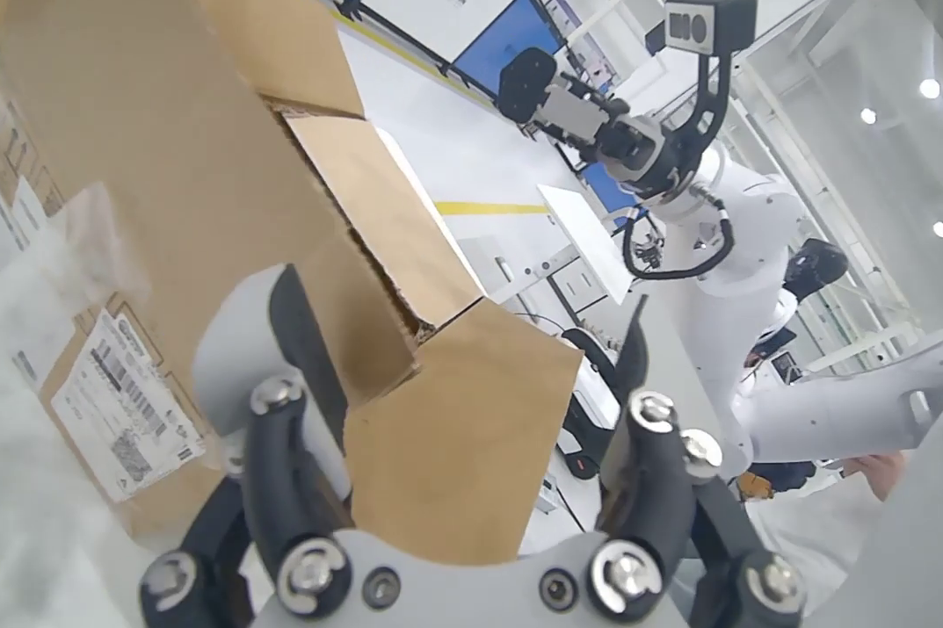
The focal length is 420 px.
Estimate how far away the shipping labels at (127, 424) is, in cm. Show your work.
Physical size ≈ 8.0 cm
Opposite edges: (80, 349), (162, 479)
Apparent size = √((162 − 80)² + (479 − 349)²) = 154 px
Distance = focal length × physical size ÷ apparent size = 420 × 8.0 ÷ 154 = 21.8 cm
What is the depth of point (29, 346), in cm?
23.3
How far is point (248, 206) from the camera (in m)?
0.141
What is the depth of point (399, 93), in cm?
296.3
